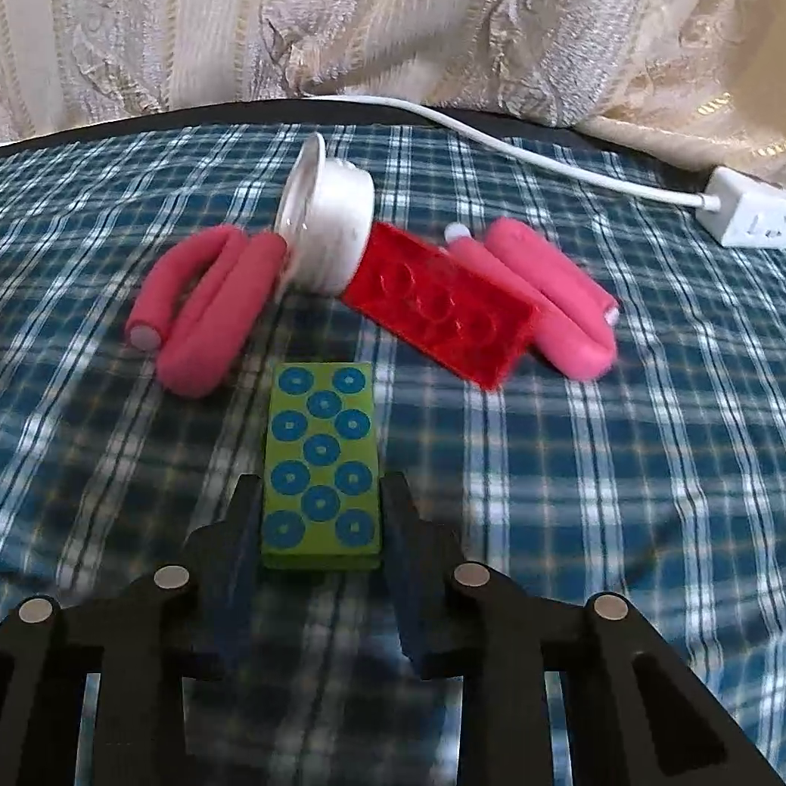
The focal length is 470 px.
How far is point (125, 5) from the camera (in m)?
0.253
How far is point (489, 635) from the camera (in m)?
0.060
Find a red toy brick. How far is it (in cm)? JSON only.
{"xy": [408, 287], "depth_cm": 15.2}
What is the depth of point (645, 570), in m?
0.106
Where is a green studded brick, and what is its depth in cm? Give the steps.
Location: (321, 443)
Endpoints: (265, 466), (377, 466)
Apparent span = 377 − 265 = 112 px
True span ≈ 3.0 cm
Depth = focal length × true span / apparent span = 470 × 3.0 / 112 = 12.6 cm
